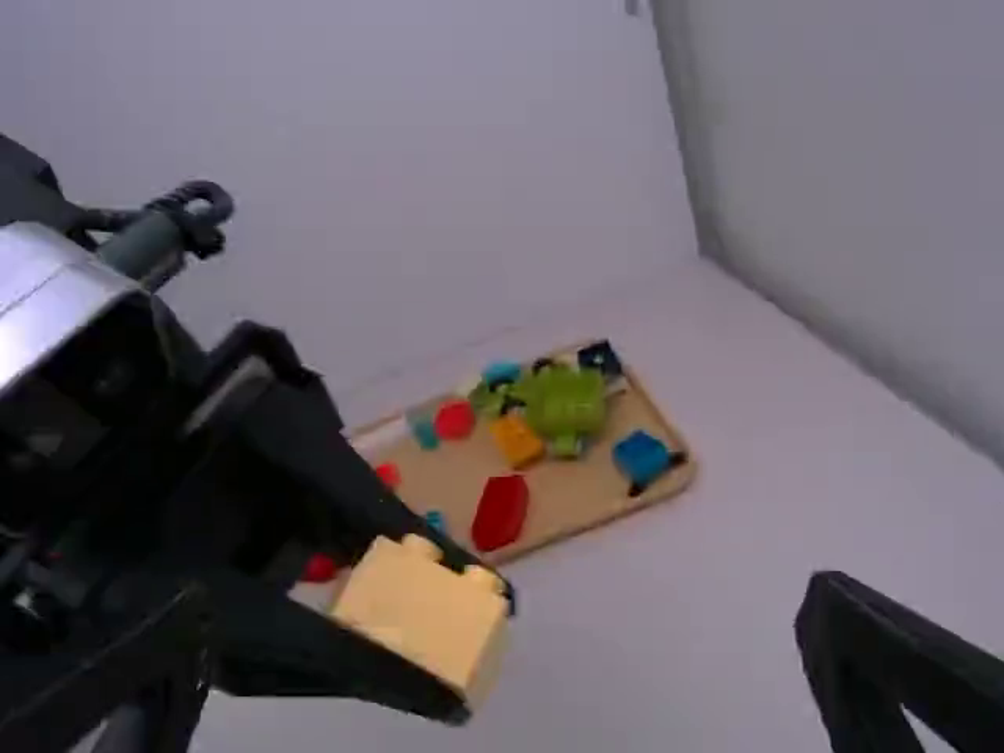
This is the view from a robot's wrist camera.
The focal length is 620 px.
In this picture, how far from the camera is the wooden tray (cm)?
49.7 centimeters

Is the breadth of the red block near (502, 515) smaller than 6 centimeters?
yep

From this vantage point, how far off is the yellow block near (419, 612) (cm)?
12.9 centimeters

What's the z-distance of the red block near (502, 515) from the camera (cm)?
47.8 centimeters

